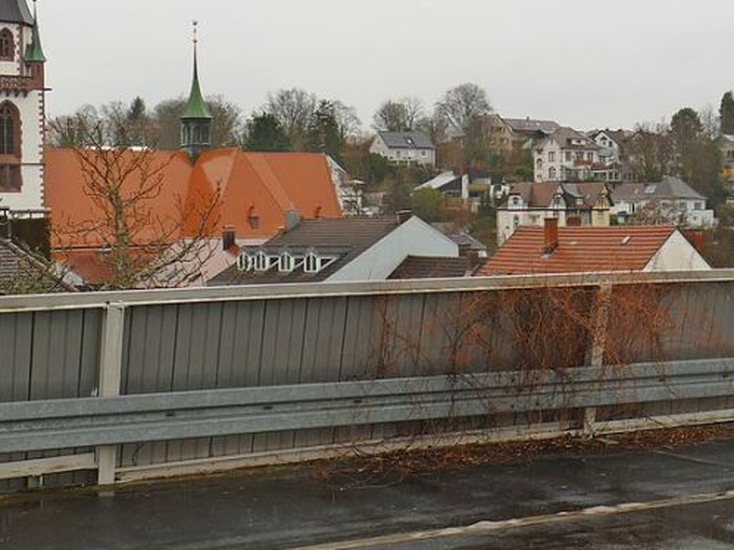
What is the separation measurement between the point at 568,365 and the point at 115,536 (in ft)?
12.0

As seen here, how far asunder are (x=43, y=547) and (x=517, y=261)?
37.1 metres

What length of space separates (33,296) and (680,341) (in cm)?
465

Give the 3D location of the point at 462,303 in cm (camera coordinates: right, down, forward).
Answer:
(64, 19, 970)

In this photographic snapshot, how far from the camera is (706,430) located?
10526 mm

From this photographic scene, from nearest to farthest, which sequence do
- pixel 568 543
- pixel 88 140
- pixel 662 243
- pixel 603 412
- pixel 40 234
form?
pixel 568 543
pixel 603 412
pixel 88 140
pixel 40 234
pixel 662 243

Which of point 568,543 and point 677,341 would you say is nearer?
point 568,543

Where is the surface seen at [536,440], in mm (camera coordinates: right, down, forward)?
(1148, 1120, 9881)

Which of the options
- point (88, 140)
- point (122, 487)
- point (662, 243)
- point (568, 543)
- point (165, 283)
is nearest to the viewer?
point (568, 543)

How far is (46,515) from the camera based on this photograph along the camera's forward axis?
26.1 feet

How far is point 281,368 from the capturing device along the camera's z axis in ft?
30.2

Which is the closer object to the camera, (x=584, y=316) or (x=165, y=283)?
(x=584, y=316)

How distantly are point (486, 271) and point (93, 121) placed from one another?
23.6m

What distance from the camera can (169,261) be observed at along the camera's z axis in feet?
56.7

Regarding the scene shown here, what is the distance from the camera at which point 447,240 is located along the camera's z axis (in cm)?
7721

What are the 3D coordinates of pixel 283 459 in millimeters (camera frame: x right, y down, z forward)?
(-521, 1152, 9217)

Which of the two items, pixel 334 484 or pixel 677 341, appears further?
pixel 677 341

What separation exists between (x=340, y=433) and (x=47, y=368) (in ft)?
6.34

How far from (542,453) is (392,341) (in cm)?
126

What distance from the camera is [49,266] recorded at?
51.4ft

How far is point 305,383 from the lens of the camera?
9.24m

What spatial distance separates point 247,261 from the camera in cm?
7341

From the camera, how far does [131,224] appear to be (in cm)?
2003
